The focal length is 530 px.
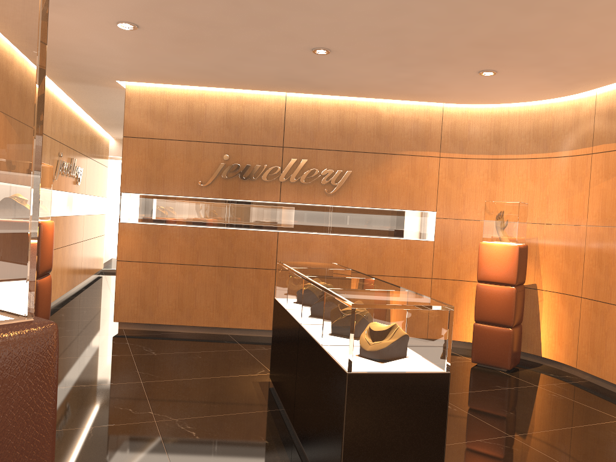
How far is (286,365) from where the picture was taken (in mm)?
4515

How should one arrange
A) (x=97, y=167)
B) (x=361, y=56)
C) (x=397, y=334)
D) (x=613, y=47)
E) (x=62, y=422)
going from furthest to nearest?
(x=97, y=167), (x=361, y=56), (x=613, y=47), (x=62, y=422), (x=397, y=334)

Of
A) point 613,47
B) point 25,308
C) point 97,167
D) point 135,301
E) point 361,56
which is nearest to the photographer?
point 25,308

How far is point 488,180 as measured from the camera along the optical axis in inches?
282

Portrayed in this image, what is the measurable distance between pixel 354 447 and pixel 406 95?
5.03m

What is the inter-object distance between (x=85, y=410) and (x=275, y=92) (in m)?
4.59

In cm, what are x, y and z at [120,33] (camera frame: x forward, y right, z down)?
(508, -179, -188)

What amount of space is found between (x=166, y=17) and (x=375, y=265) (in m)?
4.15

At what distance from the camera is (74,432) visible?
3.89 m

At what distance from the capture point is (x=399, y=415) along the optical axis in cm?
293

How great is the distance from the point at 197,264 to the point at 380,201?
8.66 feet

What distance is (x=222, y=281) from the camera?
23.7 feet

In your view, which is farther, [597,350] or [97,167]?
[97,167]

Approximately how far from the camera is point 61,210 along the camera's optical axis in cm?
864

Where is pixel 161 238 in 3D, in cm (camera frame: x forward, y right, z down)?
(719, -198, 10)

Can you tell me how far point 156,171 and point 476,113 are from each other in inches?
173

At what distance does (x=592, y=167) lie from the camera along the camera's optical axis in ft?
20.1

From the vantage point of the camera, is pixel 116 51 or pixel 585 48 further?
pixel 116 51

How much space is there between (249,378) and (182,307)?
216cm

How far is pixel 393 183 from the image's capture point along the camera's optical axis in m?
7.28

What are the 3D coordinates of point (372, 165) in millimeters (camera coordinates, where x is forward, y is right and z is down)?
(7261, 872, -888)

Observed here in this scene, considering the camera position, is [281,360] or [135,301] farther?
[135,301]

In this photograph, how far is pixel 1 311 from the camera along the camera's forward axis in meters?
0.73
